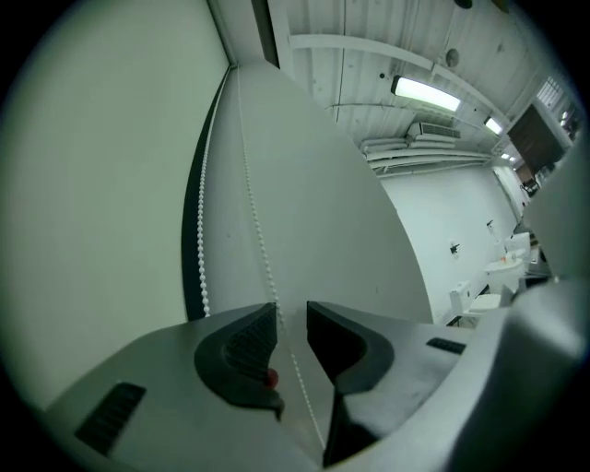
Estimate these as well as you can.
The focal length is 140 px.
Q: In this picture, how far from the camera is the spot at [344, 123]?
A: ~155.6 centimetres
Q: If you measured straight from the spot at [406, 275] to the spot at [384, 129] with a ruler, what would you get?
A: ~269.9 centimetres
Q: What's the distance to the spot at [384, 129] from the camera position?
A: ~168.7 centimetres
Q: Tell me how far into the scene the spot at [235, 125] sits, measured from the camera.
A: ~20.1 centimetres
